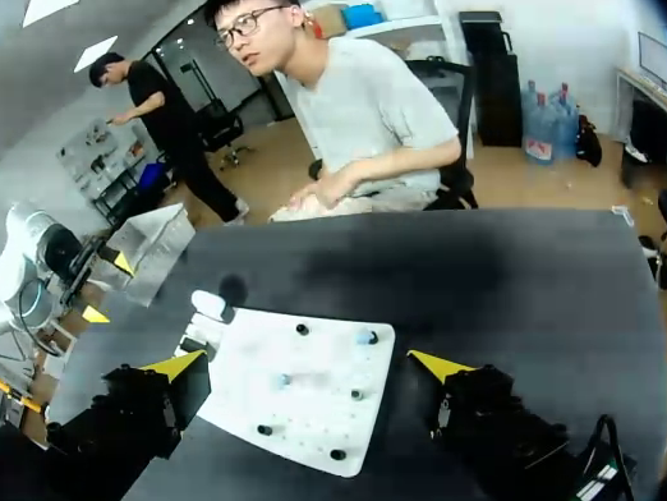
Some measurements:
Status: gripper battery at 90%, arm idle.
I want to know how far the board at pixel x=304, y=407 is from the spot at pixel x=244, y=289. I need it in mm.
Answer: 212 mm
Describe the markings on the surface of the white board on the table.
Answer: Rows of small dots
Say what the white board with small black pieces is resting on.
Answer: The white board is resting on the dark tabletop.
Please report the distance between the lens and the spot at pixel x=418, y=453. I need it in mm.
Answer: 177 mm
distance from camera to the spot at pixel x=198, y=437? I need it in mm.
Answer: 237 mm
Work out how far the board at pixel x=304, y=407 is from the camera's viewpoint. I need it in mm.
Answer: 234 mm
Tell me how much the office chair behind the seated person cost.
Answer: The photo can't show what the chair cost.
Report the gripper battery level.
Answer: 90%
